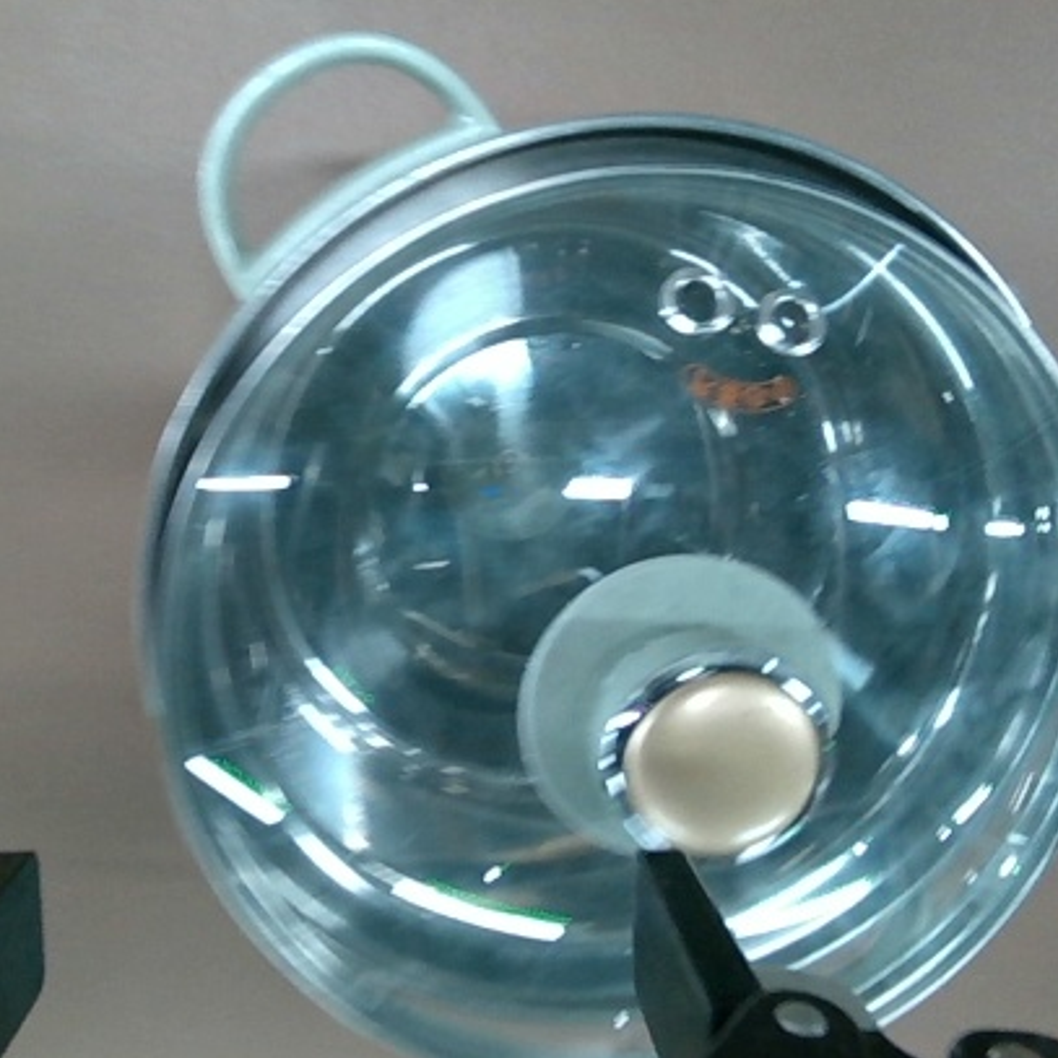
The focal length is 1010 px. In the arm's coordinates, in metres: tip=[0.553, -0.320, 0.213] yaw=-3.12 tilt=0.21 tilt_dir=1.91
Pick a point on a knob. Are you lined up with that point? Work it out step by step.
Knob: pixel (729, 755)
Spot straight below the gripper: (335, 493)
Gap right in the image ≈ 0.074 m
Gap up in the image ≈ 0.003 m
Image right, in the arm's axes = (cos(yaw), sin(yaw)) = (cos(-3.12), sin(-3.12)) = (-1.000, -0.022)
Image up, in the arm's axes = (-sin(yaw), cos(yaw)) = (0.022, -1.000)
Move = gap right * image right + gap up * image up = 0.074 * (-1.000, -0.022) + 0.003 * (0.022, -1.000) = (-0.074, -0.005) m
Target = tip + move = (0.553, -0.320) + (-0.074, -0.005) = (0.479, -0.325) m
Distance to move = sqrt((-0.074)^2 + (-0.005)^2) = 0.074 m
Lined up (within 0.02 m)? 0.074 >= 0.02, so no
